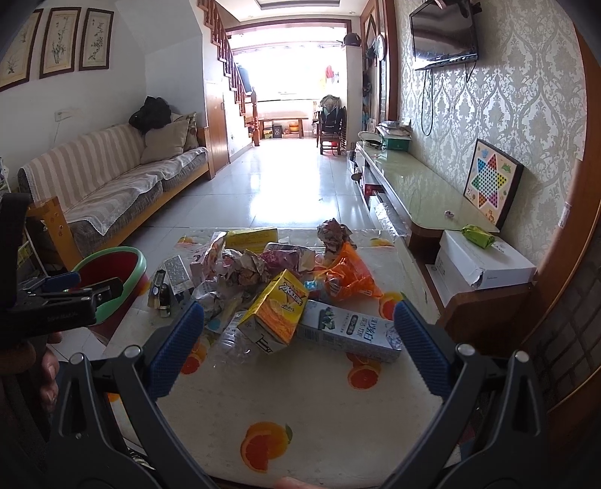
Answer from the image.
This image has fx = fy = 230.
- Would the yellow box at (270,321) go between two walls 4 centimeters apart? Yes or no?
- no
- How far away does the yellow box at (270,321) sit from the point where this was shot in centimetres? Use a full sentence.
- Looking through the camera, the yellow box at (270,321) is about 24.6 centimeters away.
